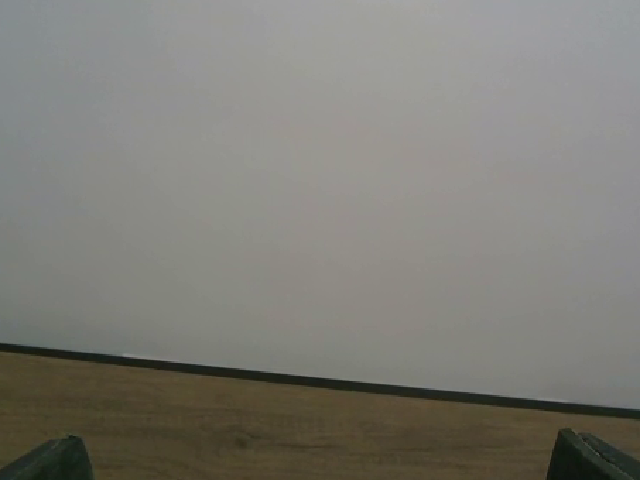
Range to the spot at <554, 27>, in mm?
Roughly 517 mm from the viewpoint.

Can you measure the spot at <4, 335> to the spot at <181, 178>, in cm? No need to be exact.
The distance is about 27 cm.

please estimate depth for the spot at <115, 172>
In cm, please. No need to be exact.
It's roughly 53 cm from the lens.

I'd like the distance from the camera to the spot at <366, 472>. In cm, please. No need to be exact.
I'd say 54 cm.

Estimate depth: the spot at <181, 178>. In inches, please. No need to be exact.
The camera is 21 in from the spot at <181, 178>.

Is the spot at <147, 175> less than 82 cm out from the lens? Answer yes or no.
yes

